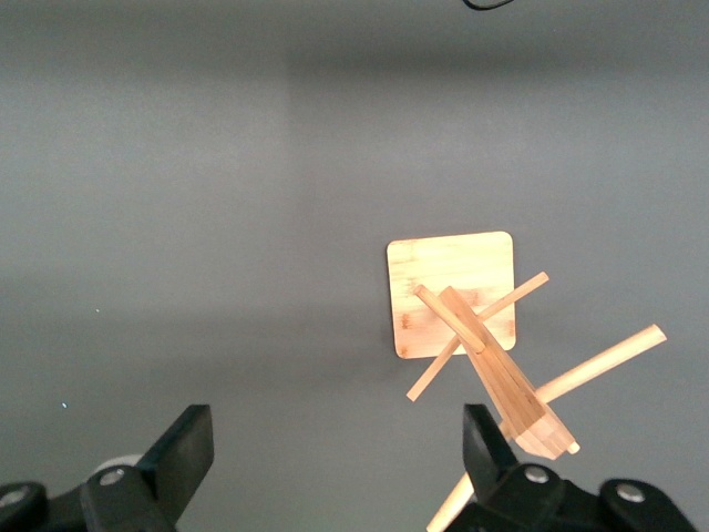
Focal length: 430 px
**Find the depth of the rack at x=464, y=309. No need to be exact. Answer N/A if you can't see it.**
The z-distance from the camera to the rack at x=464, y=309 is 0.46 m.

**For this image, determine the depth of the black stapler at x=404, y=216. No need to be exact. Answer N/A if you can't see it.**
N/A

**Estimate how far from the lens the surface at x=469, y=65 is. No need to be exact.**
In camera coordinates, the surface at x=469, y=65 has a depth of 0.53 m.

